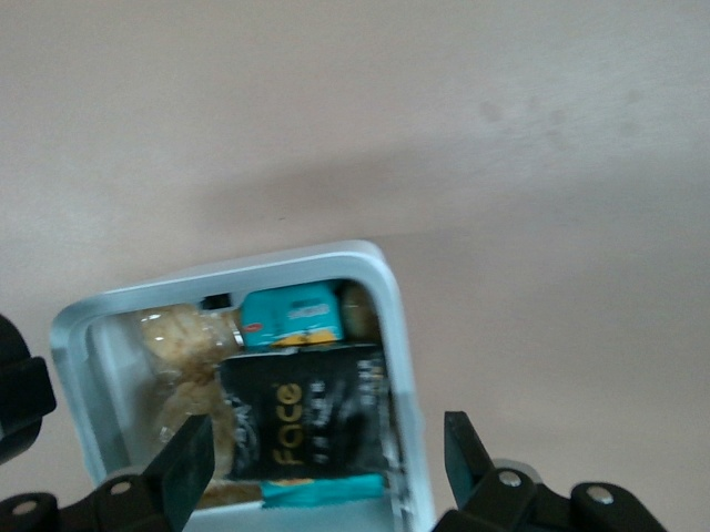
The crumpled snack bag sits 22 cm from the camera.
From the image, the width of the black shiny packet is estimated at 7 cm.
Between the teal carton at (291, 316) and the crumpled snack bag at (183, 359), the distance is 6 cm.
